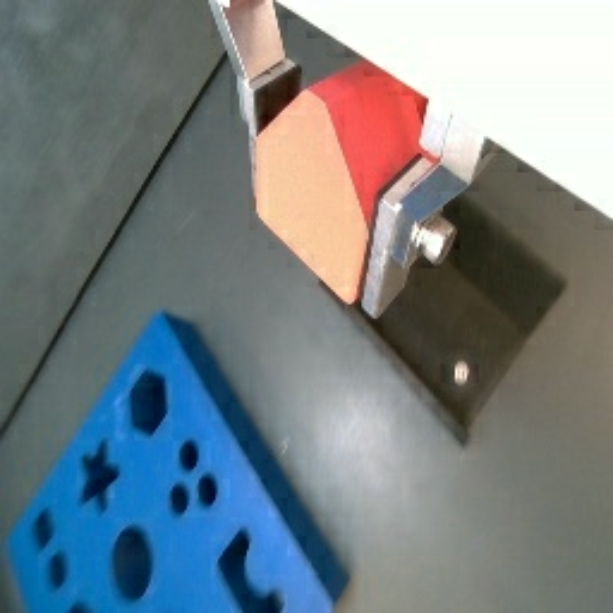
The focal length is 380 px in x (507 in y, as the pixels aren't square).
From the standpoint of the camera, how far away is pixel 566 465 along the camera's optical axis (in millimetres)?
256

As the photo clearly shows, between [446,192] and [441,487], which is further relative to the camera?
[441,487]

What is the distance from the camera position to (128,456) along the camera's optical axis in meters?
0.321

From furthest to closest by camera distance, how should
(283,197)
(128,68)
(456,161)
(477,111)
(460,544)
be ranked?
(128,68), (460,544), (283,197), (456,161), (477,111)

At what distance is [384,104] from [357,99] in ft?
0.042

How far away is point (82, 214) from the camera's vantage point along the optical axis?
16.22 inches

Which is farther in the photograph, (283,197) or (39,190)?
(39,190)

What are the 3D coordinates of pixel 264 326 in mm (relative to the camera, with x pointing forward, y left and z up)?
(352, 32, -13)

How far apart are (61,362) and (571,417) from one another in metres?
0.500

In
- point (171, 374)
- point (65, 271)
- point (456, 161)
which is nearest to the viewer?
point (456, 161)

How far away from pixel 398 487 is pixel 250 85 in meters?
0.246

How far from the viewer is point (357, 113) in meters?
0.121

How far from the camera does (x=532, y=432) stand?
0.266 m

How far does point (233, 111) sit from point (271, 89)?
0.950 feet

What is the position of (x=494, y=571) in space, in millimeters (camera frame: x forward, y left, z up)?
(261, -137, -138)

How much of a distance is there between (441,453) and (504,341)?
0.078m

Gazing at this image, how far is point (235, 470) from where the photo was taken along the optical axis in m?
0.285

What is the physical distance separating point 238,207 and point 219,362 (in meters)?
0.120

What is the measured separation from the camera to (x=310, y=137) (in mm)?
122

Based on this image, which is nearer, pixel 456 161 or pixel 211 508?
pixel 456 161

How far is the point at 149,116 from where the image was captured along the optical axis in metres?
0.406

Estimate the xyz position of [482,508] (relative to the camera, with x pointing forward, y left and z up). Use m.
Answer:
(0.269, -0.133, -0.109)

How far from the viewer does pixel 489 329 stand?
11.01 inches
